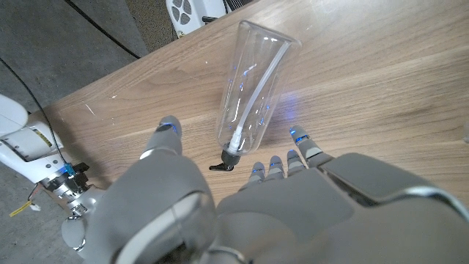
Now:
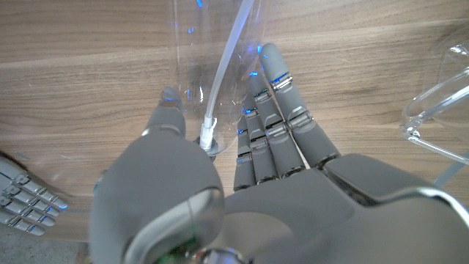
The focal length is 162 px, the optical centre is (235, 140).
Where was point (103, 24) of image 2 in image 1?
[201, 98]
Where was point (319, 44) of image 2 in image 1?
[360, 82]
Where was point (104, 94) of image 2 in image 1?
[195, 142]
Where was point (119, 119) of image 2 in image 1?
[202, 159]
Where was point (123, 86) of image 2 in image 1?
[208, 135]
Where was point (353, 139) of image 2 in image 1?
[423, 159]
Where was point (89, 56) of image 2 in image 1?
[190, 118]
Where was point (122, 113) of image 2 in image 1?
[205, 154]
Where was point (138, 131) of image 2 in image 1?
hidden
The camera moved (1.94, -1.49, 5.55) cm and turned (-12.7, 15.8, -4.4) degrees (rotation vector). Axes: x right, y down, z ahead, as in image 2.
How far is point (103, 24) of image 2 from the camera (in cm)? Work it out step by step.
Same point in image 1: (201, 98)
Lens distortion: small, but non-square pixels can throw off triangulation
Depth ~ 16.8 cm
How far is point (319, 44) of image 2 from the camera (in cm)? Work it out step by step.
Same point in image 1: (360, 82)
Lens distortion: small, but non-square pixels can throw off triangulation
Depth ~ 16.2 cm
